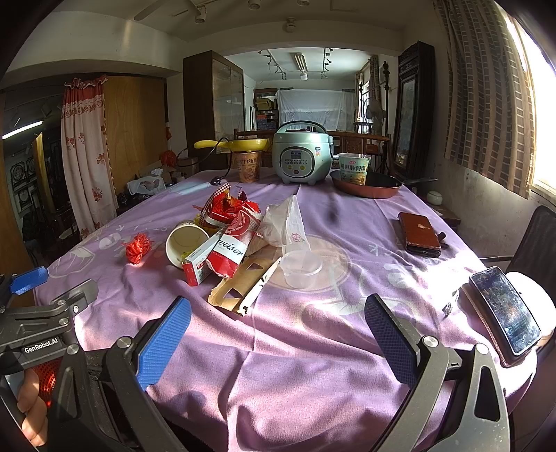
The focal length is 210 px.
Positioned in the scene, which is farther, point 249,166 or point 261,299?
point 249,166

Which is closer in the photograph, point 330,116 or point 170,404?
point 170,404

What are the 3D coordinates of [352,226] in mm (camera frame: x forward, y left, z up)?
(440, -157, 23)

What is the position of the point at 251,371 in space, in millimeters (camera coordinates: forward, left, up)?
(159, 24, -117)

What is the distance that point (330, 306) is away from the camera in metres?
0.25

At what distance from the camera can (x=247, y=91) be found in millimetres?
4254

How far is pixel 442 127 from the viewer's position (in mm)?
1148

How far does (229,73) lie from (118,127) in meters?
1.81

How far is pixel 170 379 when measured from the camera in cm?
14.9

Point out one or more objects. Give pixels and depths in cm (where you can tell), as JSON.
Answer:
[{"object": "clear lid", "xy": [300, 269]}, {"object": "red pan", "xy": [368, 186], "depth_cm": 57.7}, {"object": "phone", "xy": [503, 311]}, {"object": "rice cooker", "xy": [300, 155], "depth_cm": 64.7}, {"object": "red net ball", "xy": [138, 248]}, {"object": "yellow pan", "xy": [243, 143], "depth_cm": 68.6}]

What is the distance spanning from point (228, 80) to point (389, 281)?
3.27 metres

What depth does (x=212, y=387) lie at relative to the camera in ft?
0.48

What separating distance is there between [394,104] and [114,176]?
304.8 cm

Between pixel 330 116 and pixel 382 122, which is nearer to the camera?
pixel 382 122

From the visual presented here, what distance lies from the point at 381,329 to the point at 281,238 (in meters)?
0.24

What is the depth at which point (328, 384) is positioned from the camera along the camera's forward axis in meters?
0.15

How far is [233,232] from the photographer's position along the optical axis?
31.0 cm

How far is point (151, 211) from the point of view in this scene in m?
0.55
